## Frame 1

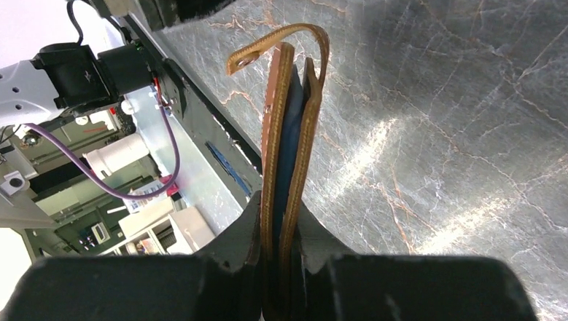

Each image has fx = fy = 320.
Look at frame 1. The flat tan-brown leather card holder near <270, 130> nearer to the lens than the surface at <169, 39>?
Yes.
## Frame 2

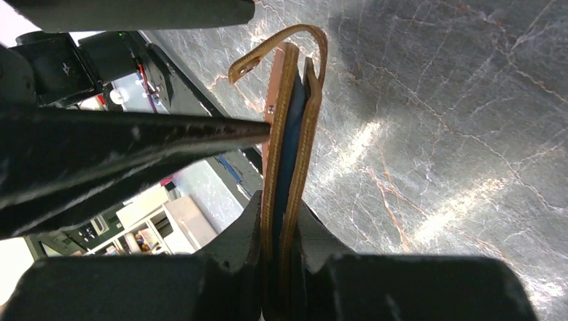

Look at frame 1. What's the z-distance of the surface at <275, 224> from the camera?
The camera is 9.0 centimetres from the surface at <275, 224>.
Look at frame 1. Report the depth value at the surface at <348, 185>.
Close to 22.1 centimetres.
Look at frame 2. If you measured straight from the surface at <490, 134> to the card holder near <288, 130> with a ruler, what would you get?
Close to 8.8 centimetres.
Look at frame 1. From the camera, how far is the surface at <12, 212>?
About 75.7 centimetres from the camera.
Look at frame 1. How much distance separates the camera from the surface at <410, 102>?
That's 15.0 centimetres.
